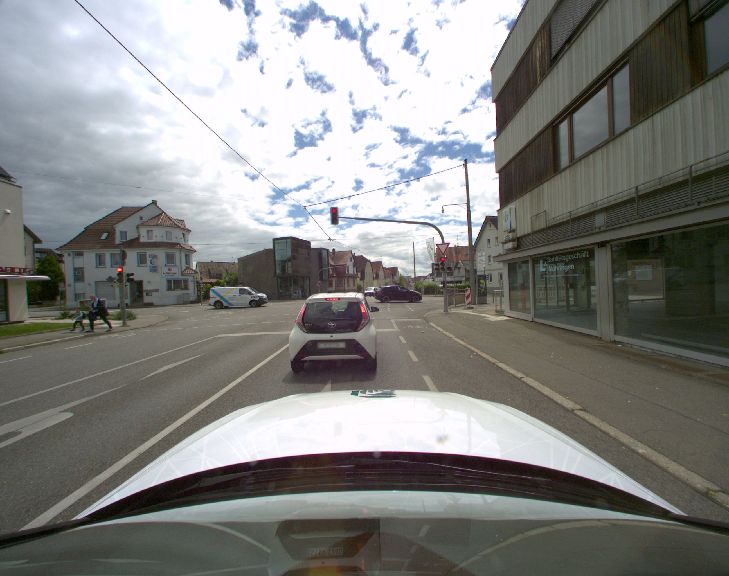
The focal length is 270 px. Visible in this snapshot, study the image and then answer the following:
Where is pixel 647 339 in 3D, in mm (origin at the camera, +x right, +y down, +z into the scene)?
(5759, 1081, 5662)

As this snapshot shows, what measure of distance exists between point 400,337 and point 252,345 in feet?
14.1

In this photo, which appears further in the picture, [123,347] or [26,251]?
[26,251]

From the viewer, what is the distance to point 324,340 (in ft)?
16.5

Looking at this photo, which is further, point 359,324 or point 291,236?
point 291,236

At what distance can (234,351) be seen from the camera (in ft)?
23.0

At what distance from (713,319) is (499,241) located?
6.37 meters

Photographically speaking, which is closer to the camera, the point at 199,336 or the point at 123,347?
the point at 123,347

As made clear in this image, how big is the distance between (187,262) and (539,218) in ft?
139

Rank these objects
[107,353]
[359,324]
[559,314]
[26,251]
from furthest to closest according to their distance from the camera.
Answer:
[26,251] → [559,314] → [107,353] → [359,324]

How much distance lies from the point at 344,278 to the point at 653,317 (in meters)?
56.0

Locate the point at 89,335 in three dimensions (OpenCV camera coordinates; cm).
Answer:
(-1175, 201, 1144)

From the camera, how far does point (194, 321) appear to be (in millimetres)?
16460

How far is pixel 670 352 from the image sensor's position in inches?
201

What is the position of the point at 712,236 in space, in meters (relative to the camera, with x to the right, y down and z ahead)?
(10.20, -1.47, 8.11)

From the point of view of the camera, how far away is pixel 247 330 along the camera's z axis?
1096 cm

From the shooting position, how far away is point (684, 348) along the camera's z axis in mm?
4845

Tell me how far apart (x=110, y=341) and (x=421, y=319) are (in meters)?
12.5

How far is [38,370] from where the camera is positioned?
6.21 metres

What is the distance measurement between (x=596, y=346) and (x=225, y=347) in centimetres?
911

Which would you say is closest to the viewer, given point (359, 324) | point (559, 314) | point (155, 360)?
point (359, 324)

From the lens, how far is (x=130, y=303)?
34.5 metres

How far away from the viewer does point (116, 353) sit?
7.64m
